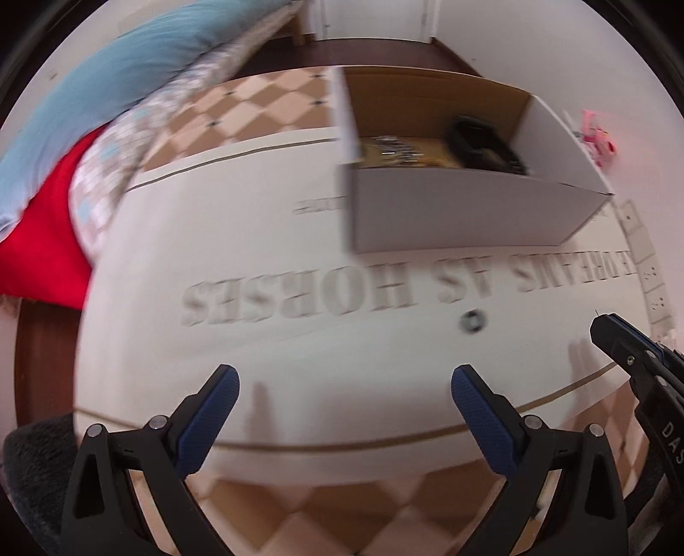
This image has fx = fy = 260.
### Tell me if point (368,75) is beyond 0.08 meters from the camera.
Yes.

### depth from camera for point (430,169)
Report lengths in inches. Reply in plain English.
Point (430,169) is at a depth of 3.7 inches.

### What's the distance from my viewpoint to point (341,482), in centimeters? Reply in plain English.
Looking through the camera, point (341,482) is about 11.3 centimeters away.

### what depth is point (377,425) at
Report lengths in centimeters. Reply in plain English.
Point (377,425) is at a depth of 12.5 centimeters.

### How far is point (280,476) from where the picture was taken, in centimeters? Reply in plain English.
Point (280,476) appears at a camera distance of 11.5 centimeters.

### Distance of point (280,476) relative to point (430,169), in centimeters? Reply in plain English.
The direct distance between point (430,169) and point (280,476) works out to 16.8 centimeters.

